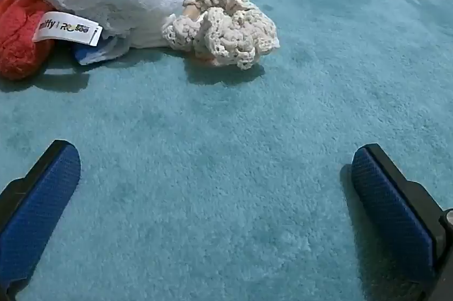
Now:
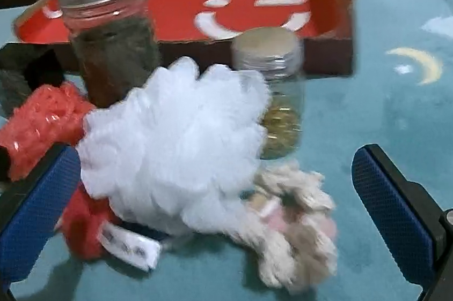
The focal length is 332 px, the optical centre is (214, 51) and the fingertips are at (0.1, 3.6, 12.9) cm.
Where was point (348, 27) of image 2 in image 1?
out of view
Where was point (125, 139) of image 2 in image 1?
out of view
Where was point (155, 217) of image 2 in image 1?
out of view
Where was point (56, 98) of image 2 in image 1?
out of view
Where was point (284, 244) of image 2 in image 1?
[227, 18]
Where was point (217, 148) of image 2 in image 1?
out of view
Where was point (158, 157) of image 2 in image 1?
out of view
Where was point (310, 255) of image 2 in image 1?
[253, 27]
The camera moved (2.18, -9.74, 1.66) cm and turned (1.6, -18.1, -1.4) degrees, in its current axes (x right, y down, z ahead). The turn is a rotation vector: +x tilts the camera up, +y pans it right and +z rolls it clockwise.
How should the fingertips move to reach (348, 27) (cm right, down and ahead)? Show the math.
Same point in image 1: out of view, so can't triangulate
Depth by eye ≈ 24.9 cm
Right of the camera ≈ 10.7 cm
Down from the camera ≈ -2.0 cm
From the fingertips = (right, down, depth) - fingertips = (10.7, -2.0, 24.9) - (0.1, 3.6, 12.9) = (10.6, -5.6, 12.0) cm
Would closing now pinch that exact spot? no
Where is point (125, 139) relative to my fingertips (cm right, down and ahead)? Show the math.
Same point in image 1: out of view, so can't triangulate
Depth by eye ≈ 14.3 cm
Right of the camera ≈ -4.0 cm
Down from the camera ≈ 4.0 cm
From the fingertips = (right, down, depth) - fingertips = (-4.0, 4.0, 14.3) - (0.1, 3.6, 12.9) = (-4.1, 0.4, 1.4) cm
Would closing now pinch that exact spot? maybe
